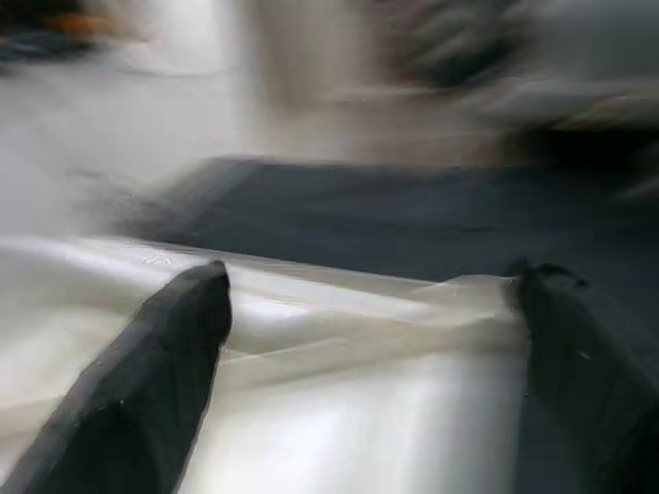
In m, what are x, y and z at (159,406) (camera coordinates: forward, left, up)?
(0.065, 0.028, -0.027)

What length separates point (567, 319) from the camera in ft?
0.254

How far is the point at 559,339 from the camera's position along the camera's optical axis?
80mm

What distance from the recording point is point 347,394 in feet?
1.025

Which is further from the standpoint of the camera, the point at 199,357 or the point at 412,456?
the point at 412,456

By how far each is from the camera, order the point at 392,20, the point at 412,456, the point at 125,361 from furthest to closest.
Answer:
the point at 392,20 → the point at 412,456 → the point at 125,361

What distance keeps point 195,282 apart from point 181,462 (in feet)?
0.113

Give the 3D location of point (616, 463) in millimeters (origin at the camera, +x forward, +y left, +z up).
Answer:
(64, -45, -36)

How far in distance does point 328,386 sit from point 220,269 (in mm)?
246

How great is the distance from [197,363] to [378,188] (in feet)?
1.935

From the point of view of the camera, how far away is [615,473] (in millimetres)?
64

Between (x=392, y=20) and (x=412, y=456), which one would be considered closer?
(x=412, y=456)

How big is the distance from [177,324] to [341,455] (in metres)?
0.260

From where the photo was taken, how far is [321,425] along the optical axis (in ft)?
1.007

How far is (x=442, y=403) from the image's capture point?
29.6cm

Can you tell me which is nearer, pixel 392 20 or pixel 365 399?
pixel 365 399

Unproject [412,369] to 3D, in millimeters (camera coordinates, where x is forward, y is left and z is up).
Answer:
(312, -62, -101)

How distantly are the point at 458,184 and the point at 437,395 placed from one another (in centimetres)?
36.1

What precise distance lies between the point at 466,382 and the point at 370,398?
7.2 cm

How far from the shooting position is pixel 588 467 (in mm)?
70

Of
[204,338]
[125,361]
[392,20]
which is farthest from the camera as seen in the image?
[392,20]

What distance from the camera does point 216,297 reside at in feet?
0.305

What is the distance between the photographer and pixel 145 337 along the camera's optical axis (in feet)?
0.224
